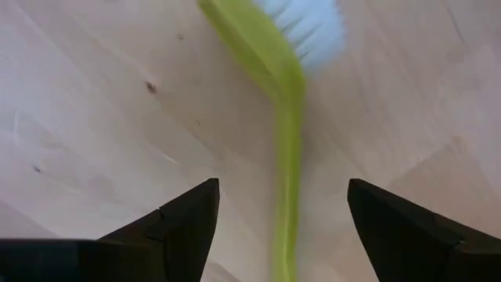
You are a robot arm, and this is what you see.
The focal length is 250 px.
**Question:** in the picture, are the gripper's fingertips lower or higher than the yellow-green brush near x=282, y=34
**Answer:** lower

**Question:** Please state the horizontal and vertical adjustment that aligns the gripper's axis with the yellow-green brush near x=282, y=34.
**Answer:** right: 0.002 m / up: 0.062 m

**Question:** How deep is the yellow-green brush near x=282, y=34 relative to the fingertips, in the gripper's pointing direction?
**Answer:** around 0.018 m

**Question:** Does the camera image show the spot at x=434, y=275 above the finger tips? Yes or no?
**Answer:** no

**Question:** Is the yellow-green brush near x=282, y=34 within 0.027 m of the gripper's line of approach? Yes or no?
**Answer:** no

